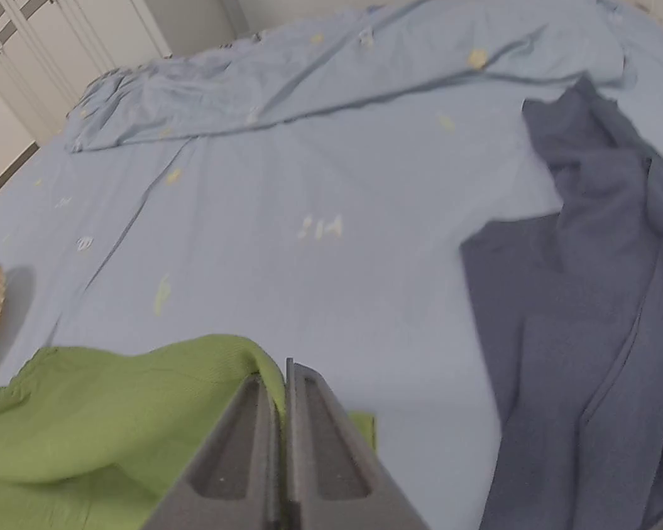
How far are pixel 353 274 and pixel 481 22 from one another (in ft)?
1.518

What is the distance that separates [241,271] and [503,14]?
56.9 centimetres

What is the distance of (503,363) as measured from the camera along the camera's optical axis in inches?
9.38

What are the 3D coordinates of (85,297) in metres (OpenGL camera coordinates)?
(-0.331, -0.057, -0.371)

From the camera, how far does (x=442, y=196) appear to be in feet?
1.125

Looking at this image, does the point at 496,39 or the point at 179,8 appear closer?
the point at 496,39

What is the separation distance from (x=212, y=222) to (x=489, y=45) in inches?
19.52

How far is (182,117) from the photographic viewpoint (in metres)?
0.577

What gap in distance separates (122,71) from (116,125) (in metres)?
0.397

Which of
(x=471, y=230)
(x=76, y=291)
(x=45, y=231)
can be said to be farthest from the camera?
(x=45, y=231)

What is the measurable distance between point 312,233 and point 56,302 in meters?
0.392

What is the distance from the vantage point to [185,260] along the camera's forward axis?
0.374 m

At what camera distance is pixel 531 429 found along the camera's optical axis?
201 millimetres

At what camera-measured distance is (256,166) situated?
1.475 ft

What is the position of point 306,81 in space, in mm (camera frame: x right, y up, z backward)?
(-34, 304, -488)

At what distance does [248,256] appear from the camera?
1.168 feet

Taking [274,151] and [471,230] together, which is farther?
[274,151]

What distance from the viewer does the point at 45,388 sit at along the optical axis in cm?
27.0

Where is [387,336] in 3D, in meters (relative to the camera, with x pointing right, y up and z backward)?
(0.047, -0.060, -0.276)

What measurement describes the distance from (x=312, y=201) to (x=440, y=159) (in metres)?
0.162

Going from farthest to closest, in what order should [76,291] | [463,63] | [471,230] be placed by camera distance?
[463,63], [76,291], [471,230]

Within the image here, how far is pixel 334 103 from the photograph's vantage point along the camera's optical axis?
0.475 meters

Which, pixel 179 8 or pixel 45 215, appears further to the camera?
pixel 179 8
